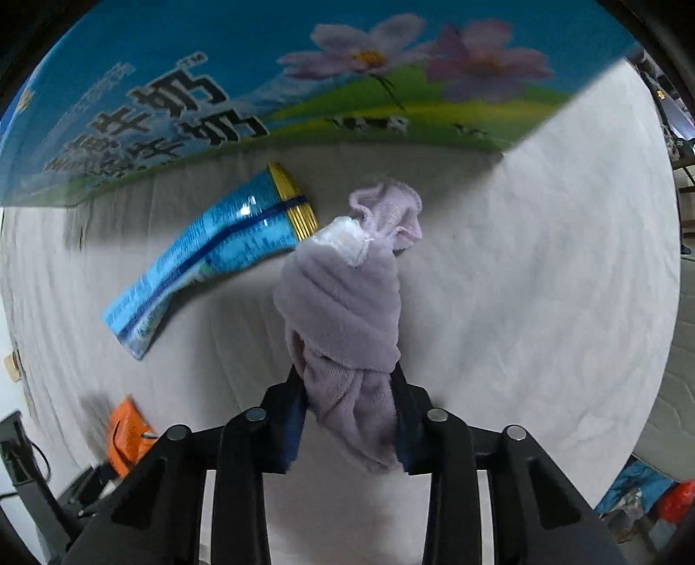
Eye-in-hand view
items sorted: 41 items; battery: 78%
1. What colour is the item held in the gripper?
light purple
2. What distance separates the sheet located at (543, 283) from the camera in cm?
The camera is 10.7 centimeters from the sheet located at (543, 283).
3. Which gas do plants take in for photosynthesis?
carbon dioxide
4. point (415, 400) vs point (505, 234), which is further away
Point (505, 234) sits farther back.
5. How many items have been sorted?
41 items
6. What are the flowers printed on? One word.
box
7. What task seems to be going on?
picking up a rolled cloth item
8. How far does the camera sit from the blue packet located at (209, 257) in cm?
The blue packet located at (209, 257) sits about 12.3 centimeters away.
